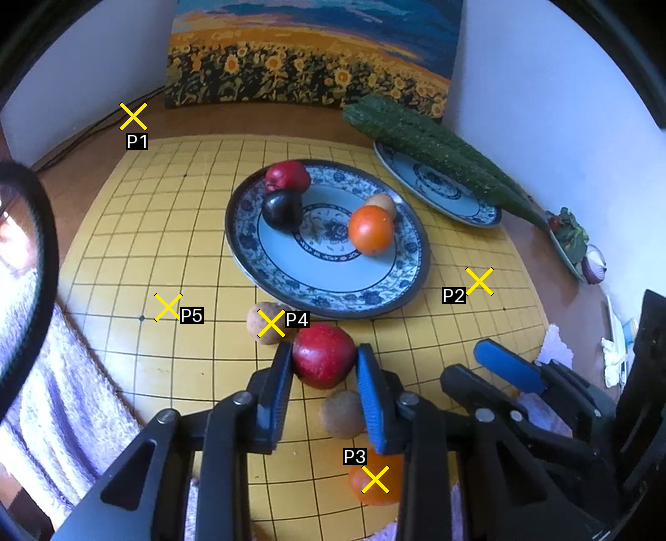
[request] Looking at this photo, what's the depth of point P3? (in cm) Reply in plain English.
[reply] The estimated depth of point P3 from the camera is 8.6 cm.
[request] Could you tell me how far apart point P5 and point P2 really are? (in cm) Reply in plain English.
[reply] Point P5 and point P2 sit about 24.5 cm from each other.
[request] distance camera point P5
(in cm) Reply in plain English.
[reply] The range from the camera to point P5 is 13.1 cm.
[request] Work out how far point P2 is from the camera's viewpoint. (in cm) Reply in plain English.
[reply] The image puts point P2 at a depth of 20.1 cm.
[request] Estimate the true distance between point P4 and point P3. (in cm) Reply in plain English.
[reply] The direct distance between point P4 and point P3 works out to 8.8 cm.
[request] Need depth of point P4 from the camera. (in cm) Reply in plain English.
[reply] Along the camera's viewing axis, point P4 is 11.9 cm out.
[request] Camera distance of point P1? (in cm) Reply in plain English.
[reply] Looking through the camera, point P1 is about 24.6 cm away.
